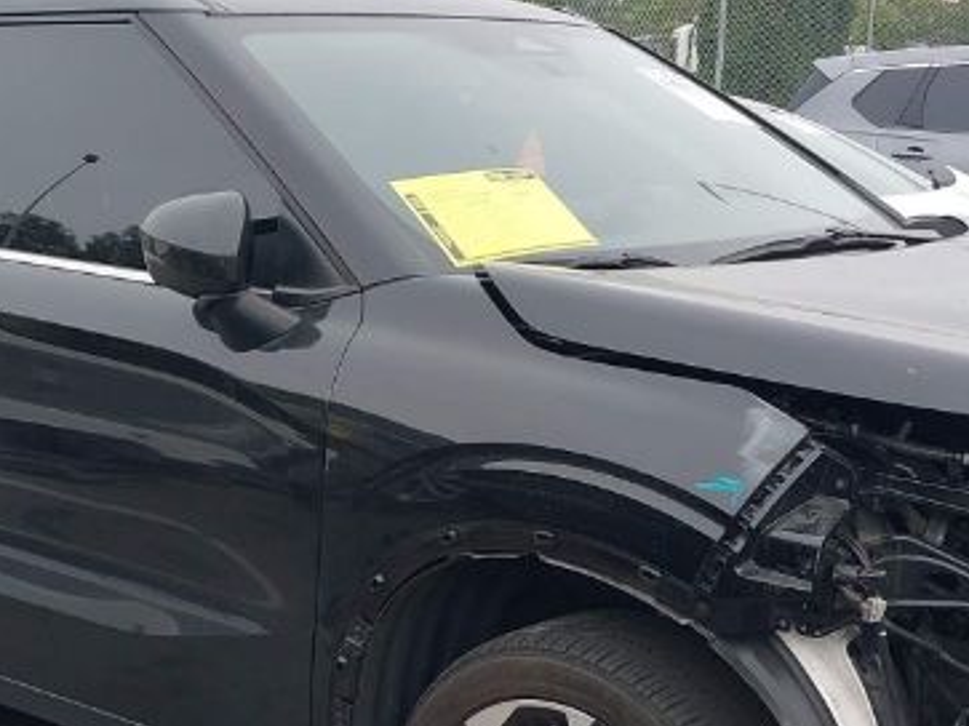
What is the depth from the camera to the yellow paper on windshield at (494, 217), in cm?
335.0
